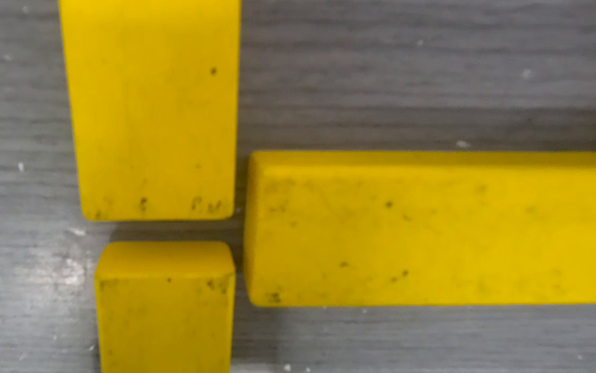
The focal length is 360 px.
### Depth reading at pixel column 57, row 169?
About 67 mm

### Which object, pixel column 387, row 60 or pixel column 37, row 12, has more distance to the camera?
Pixel column 387, row 60

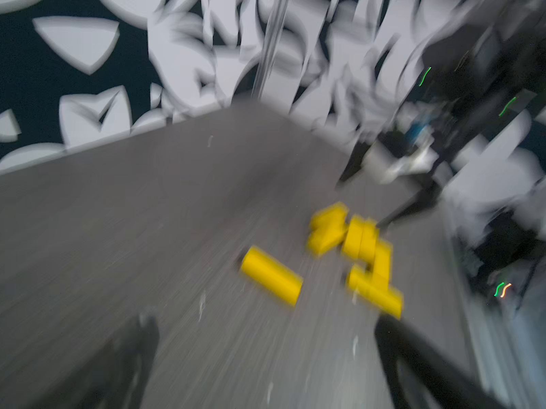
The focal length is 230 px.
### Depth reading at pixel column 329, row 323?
About 319 mm

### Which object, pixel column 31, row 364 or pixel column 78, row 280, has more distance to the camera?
Pixel column 78, row 280

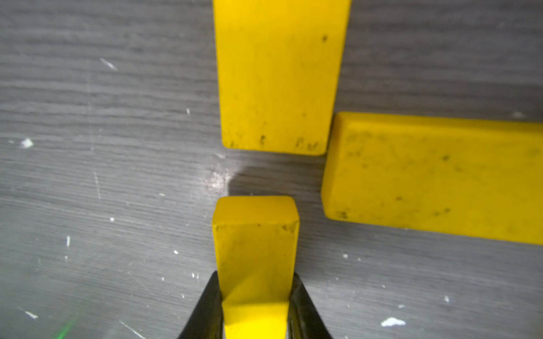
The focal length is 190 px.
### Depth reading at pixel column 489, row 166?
About 51 mm

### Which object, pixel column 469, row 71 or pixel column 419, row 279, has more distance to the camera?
Pixel column 419, row 279

